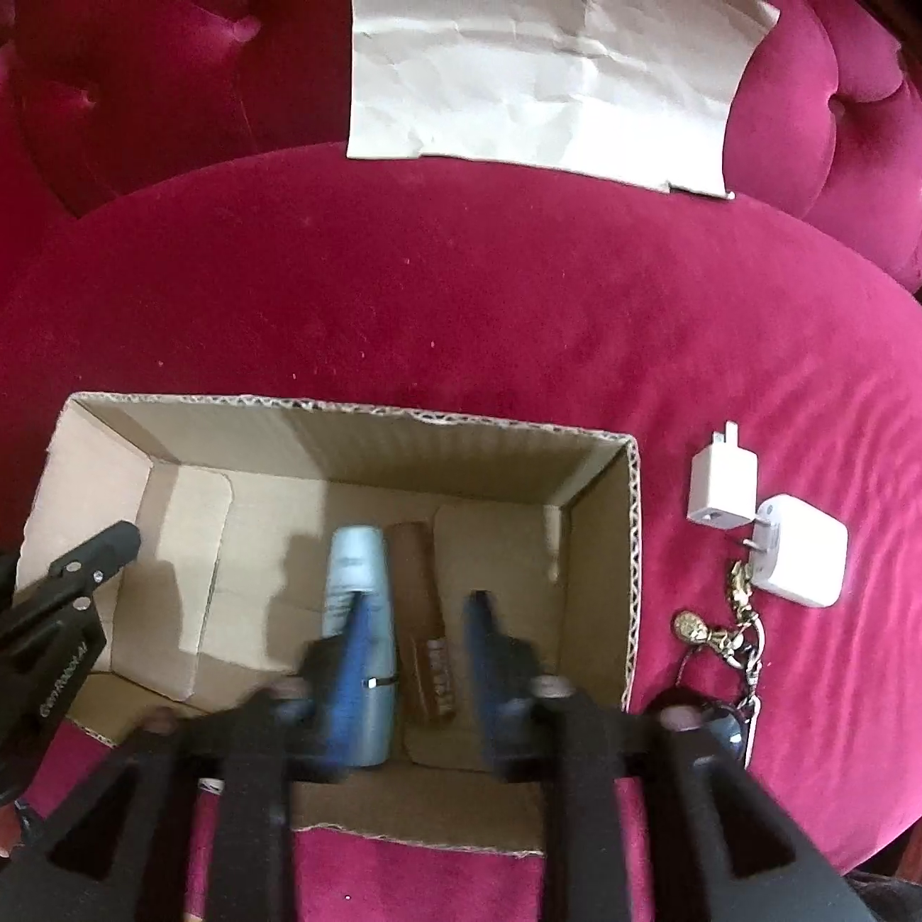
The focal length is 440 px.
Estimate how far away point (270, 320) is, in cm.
21.1
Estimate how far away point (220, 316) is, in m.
0.215
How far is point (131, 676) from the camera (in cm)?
15.9
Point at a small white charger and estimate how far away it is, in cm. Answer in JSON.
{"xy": [725, 471], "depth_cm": 15.2}
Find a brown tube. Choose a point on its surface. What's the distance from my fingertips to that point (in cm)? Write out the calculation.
Where the fingertips would meet: pixel (426, 610), depth ~ 12.9 cm
Brown tube: pixel (418, 622), depth ~ 15.1 cm
Forward = object depth - fingertip depth = 15.1 - 12.9 = 2.2 cm
Right of the fingertips ~ -0.2 cm
Down from the fingertips ~ 1.1 cm
Straight-line distance = sqrt(forward**2 + right**2 + down**2) = sqrt(2.2**2 + (-0.2)**2 + 1.1**2) = 2.5 cm
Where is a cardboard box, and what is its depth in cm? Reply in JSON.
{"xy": [237, 491], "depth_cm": 18.3}
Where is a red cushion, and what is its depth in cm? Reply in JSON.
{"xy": [489, 289], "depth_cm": 20.8}
